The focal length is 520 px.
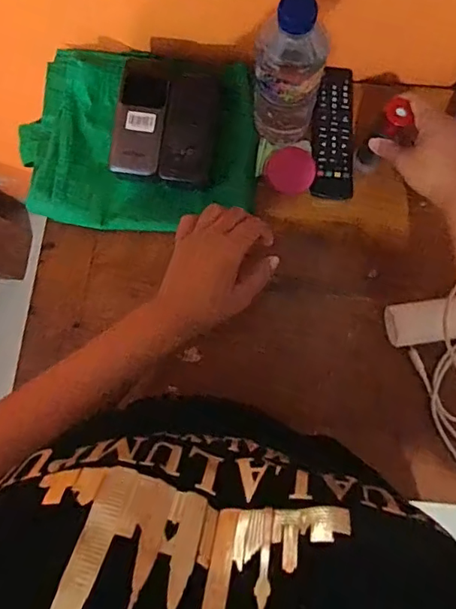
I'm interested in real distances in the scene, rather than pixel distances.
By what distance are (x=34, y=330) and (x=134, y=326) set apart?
0.184 meters

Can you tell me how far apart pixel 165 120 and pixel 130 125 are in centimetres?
3.8

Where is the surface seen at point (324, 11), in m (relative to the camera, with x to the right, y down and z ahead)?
(0.097, -0.293, 0.459)

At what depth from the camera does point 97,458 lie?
288 mm

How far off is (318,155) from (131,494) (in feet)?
1.356

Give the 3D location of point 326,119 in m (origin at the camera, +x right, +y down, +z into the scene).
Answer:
(0.114, -0.216, 0.560)

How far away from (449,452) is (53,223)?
0.461m

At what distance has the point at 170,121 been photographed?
0.532 metres

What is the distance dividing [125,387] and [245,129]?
299mm

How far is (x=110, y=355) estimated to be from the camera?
0.441 meters

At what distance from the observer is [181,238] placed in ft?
1.549

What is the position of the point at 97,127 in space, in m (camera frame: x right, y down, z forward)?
(-0.149, -0.205, 0.561)

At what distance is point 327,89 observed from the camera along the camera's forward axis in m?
0.568

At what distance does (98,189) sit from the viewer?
567mm

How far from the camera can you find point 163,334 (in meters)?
0.453

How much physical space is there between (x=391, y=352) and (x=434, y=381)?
0.049m

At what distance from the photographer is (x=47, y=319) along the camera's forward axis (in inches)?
22.89

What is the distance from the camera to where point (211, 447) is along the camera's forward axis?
309 millimetres

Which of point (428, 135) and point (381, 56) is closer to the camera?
point (428, 135)
